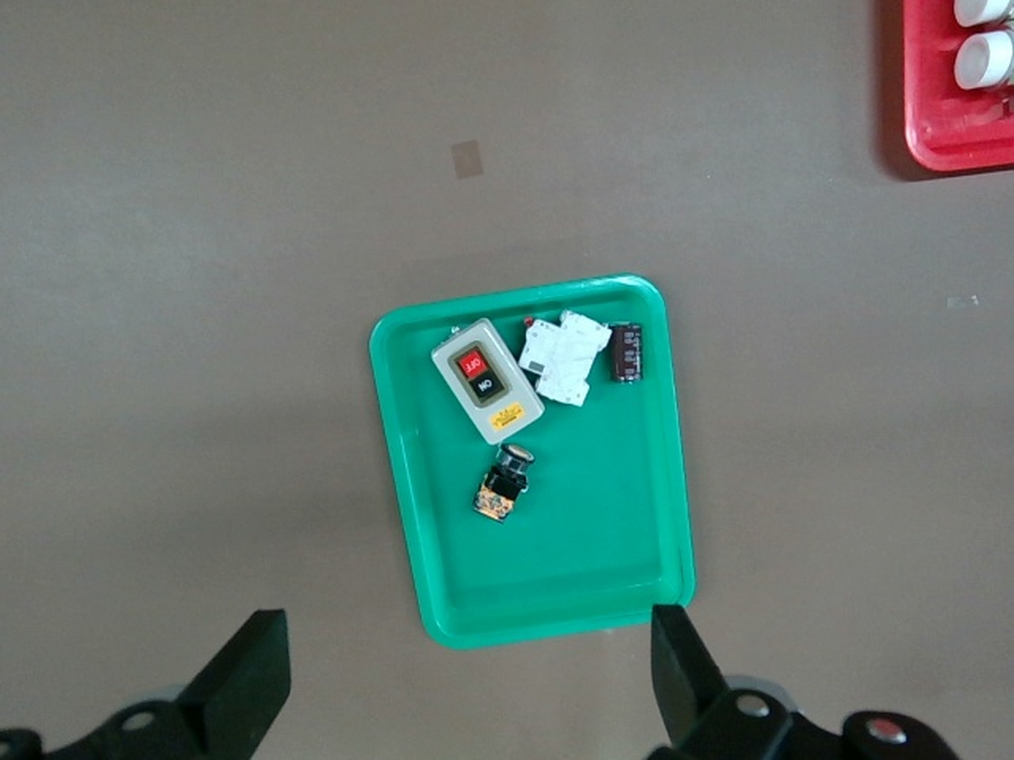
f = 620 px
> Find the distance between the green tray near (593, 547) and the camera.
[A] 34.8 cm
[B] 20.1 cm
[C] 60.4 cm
[C]
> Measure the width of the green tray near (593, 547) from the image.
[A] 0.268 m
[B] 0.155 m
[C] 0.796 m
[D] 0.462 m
[A]
